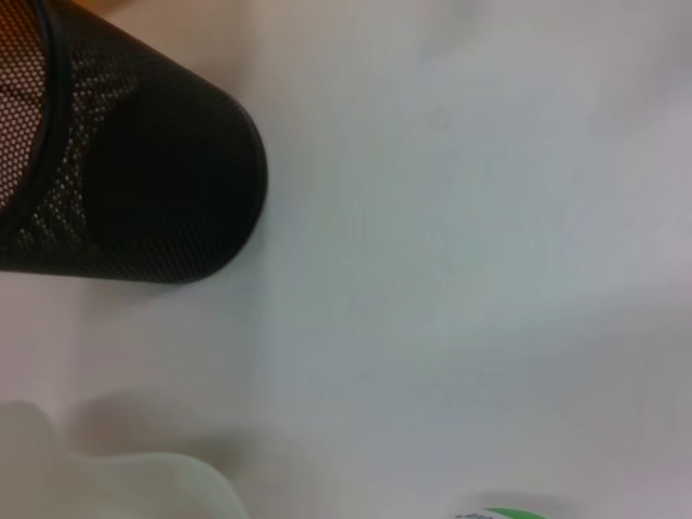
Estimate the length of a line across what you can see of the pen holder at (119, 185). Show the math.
Physical size ≈ 7.6 cm
Edge pixels: (134, 38), (134, 280)
Size in the image = 280 − 38 = 242 px
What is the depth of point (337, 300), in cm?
23.1
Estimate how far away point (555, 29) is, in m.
0.209
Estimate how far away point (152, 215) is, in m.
0.194
